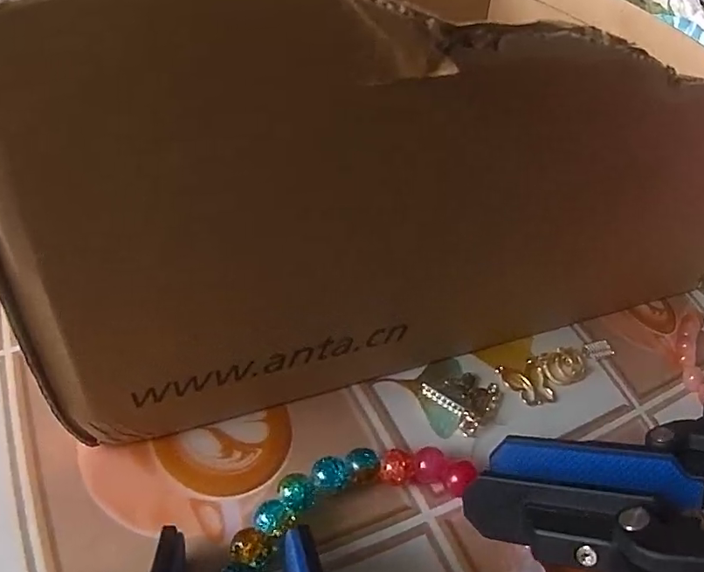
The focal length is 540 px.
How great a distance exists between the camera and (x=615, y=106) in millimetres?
124

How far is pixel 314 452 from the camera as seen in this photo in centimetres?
13.8

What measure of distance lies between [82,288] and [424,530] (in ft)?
0.327

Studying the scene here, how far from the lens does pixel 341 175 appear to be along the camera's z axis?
10.3cm

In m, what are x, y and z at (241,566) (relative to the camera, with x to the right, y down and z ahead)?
(-0.024, 0.064, 0.108)

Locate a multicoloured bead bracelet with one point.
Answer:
[326, 473]

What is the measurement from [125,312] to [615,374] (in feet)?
0.562

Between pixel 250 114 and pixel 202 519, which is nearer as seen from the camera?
pixel 250 114

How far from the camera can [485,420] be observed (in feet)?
0.516

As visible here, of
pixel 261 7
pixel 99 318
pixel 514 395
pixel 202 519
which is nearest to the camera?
pixel 261 7

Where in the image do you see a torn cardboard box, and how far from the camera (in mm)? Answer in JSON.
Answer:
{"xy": [314, 178], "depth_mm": 101}

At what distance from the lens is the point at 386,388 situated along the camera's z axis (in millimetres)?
160

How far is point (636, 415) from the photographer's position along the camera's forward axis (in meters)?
0.172

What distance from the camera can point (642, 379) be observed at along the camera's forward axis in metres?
0.187

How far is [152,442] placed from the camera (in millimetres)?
131

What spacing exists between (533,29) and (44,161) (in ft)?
0.315

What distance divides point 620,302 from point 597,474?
0.122 meters

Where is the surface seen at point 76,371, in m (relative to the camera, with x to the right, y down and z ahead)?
(-0.058, 0.017, 0.102)

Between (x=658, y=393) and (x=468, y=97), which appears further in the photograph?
(x=658, y=393)
